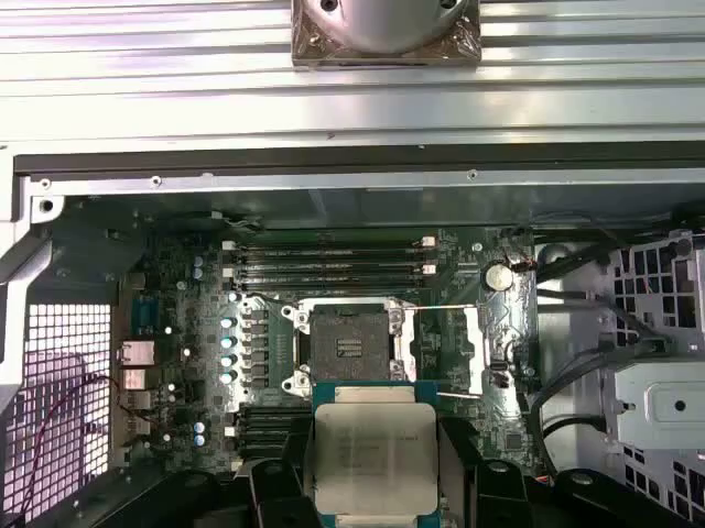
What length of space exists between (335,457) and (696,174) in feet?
0.634

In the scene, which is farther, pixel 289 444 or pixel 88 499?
pixel 88 499

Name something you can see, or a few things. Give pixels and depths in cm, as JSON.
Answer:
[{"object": "cpu", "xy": [375, 468], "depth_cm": 15.2}]

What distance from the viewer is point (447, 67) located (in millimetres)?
369

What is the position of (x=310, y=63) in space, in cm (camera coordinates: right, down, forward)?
(-3.4, -17.4, 36.8)

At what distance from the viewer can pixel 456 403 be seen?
12.86 inches

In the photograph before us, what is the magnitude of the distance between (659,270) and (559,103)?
6.40 inches

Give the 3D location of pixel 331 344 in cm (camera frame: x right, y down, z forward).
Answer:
(-1.4, 5.7, 32.7)

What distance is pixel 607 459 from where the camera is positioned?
1.100ft

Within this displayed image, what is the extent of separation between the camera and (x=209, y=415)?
0.329 metres

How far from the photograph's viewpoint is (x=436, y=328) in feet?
1.086

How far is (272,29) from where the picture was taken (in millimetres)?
375

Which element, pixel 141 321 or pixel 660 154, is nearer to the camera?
pixel 660 154

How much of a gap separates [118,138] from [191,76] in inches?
3.18

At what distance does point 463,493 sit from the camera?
0.380 ft

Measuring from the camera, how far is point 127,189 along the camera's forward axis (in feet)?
0.627

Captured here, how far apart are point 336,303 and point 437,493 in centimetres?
19.3

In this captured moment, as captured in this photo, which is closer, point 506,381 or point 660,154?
point 660,154
